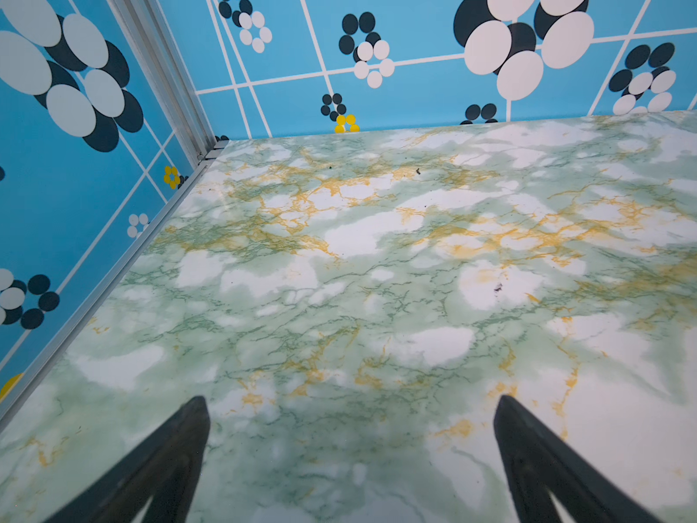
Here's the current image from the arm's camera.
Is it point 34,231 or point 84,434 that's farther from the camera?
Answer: point 34,231
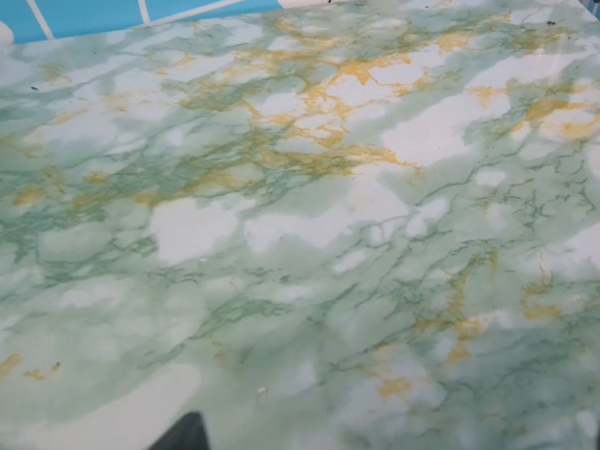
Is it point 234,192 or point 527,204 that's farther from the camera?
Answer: point 234,192
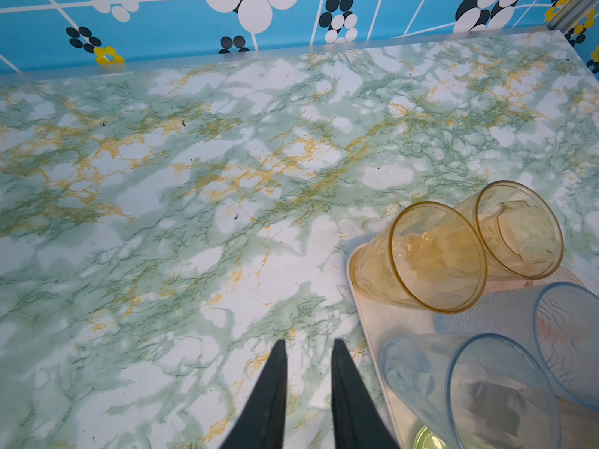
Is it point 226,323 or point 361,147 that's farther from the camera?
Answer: point 361,147
